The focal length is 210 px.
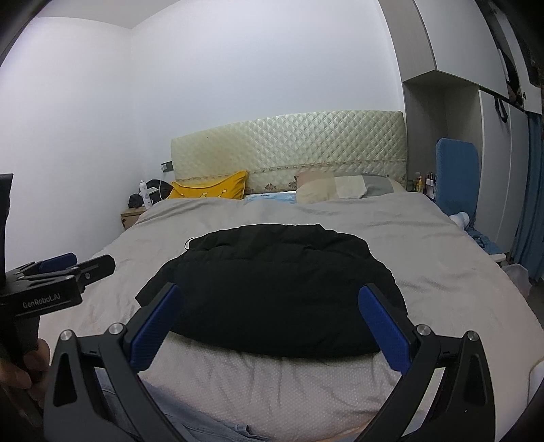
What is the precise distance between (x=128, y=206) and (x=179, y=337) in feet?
5.24

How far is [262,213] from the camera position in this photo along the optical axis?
3.240 feet

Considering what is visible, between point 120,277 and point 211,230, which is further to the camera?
point 211,230

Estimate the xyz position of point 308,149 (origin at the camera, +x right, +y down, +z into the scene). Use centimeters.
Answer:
(25.4, -49.9, 129.7)

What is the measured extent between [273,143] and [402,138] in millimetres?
897

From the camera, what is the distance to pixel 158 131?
1.51 meters

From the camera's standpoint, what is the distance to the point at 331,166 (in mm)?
1304

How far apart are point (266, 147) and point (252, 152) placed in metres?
0.11

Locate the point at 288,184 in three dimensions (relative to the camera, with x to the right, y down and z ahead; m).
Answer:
(0.125, -0.281, 1.415)

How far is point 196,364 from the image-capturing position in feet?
1.12

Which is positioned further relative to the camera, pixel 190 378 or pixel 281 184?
pixel 281 184

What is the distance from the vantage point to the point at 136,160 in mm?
1624

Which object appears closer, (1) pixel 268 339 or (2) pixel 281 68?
(1) pixel 268 339

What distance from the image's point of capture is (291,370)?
31.4 cm

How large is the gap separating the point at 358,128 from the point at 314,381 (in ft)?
4.43

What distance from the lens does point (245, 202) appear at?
45.50 inches

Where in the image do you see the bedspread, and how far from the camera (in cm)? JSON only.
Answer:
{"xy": [442, 272], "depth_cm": 43.7}

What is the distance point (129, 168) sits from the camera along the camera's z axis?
154.7 cm
